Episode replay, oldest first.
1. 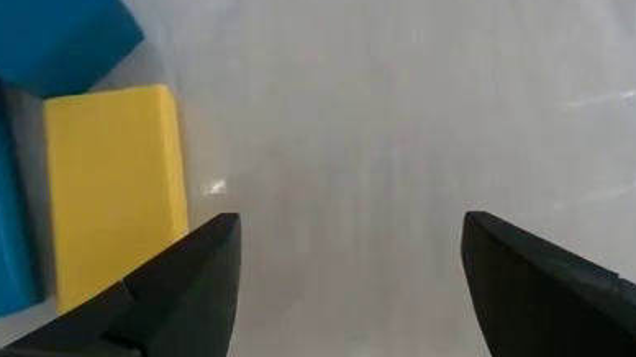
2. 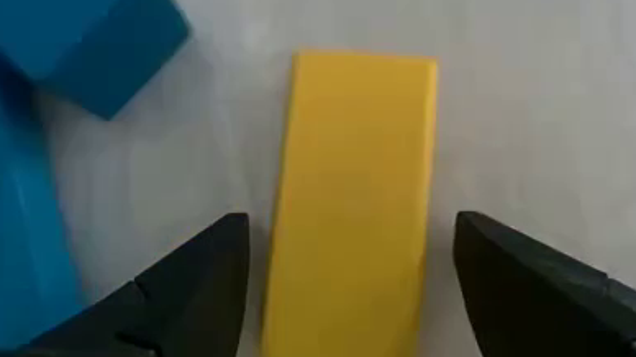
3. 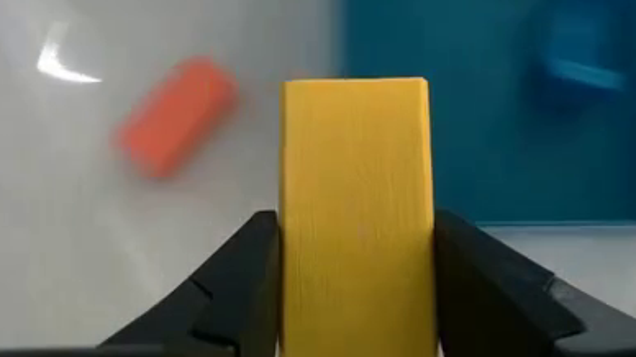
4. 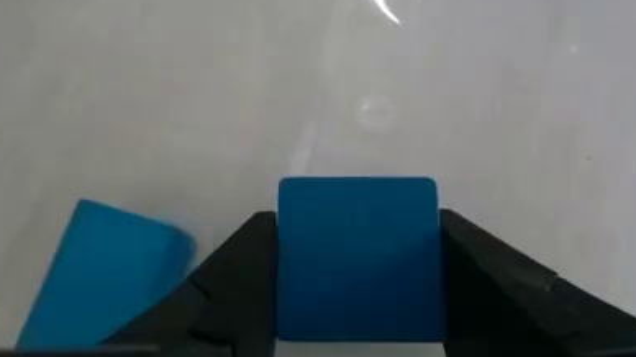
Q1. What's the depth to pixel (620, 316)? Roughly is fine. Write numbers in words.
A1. seven centimetres

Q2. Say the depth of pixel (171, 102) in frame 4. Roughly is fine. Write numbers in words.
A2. thirteen centimetres

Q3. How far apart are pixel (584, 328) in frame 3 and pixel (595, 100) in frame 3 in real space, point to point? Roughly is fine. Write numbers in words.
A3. twenty-two centimetres

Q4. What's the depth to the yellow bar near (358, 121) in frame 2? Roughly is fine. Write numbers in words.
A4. eleven centimetres

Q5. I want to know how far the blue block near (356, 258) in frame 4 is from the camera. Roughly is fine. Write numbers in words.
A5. nine centimetres

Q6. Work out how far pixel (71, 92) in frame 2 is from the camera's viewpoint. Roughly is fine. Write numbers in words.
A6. ten centimetres

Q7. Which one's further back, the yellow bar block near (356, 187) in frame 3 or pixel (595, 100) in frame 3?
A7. pixel (595, 100) in frame 3

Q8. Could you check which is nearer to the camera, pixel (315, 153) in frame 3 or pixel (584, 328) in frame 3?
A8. pixel (584, 328) in frame 3

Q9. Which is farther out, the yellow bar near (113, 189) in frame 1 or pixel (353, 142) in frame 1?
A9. pixel (353, 142) in frame 1

